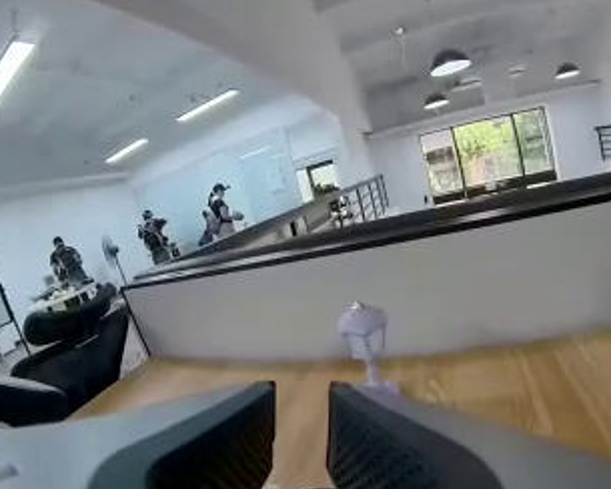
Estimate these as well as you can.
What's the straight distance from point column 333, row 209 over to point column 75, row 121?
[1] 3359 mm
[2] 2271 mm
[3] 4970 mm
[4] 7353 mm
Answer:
3
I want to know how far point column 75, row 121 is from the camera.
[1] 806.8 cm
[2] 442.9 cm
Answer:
2
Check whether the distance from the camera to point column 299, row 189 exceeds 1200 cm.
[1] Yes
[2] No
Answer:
2
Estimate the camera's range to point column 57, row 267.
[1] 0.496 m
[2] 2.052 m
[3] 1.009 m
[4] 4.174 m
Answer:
4
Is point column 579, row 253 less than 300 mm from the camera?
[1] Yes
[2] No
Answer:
2
